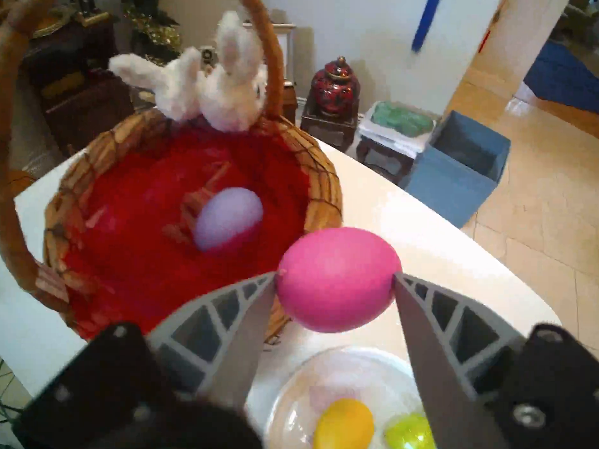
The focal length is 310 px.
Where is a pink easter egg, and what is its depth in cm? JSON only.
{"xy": [335, 272], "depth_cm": 11.1}
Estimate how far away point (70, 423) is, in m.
0.04
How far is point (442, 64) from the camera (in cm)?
132.3
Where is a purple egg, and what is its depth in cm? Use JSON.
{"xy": [230, 215], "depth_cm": 20.4}
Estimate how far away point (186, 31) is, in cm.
131.9
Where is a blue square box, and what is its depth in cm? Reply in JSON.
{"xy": [457, 171], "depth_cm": 125.2}
